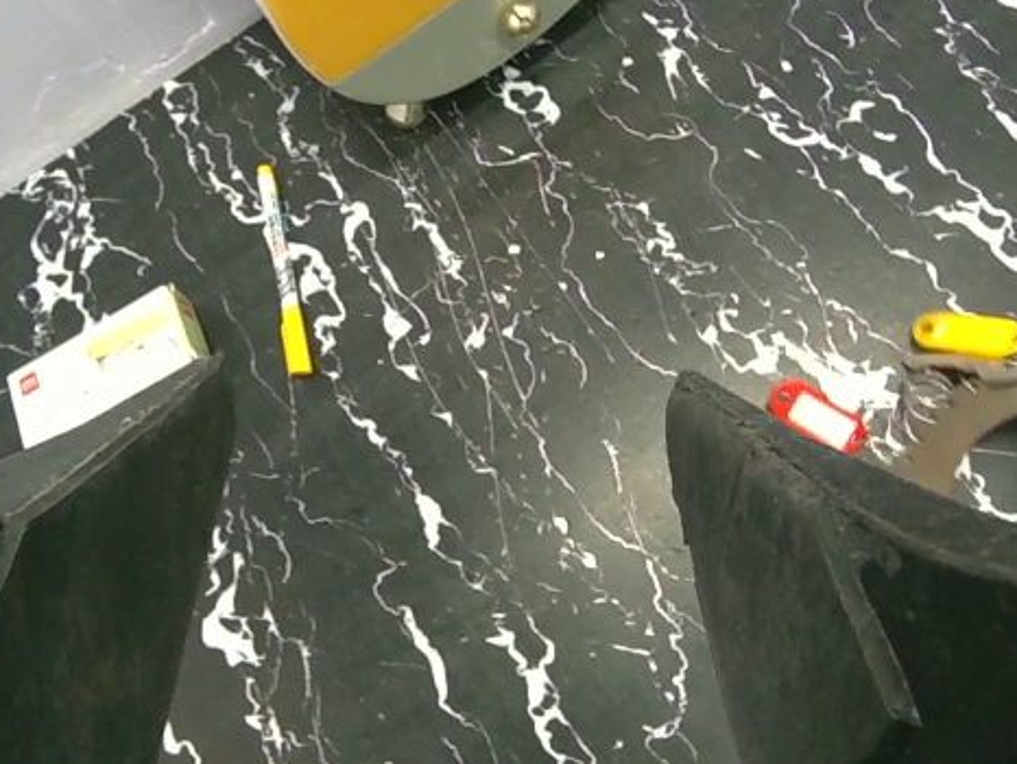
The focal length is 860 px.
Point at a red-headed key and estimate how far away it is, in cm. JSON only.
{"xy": [797, 400], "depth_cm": 41.9}
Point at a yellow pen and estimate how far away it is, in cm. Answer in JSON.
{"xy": [293, 317], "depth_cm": 50.2}
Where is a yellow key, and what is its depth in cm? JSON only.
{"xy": [941, 332], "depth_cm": 40.8}
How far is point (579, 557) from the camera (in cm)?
42.5
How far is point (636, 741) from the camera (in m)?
0.39
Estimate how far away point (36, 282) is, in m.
0.56
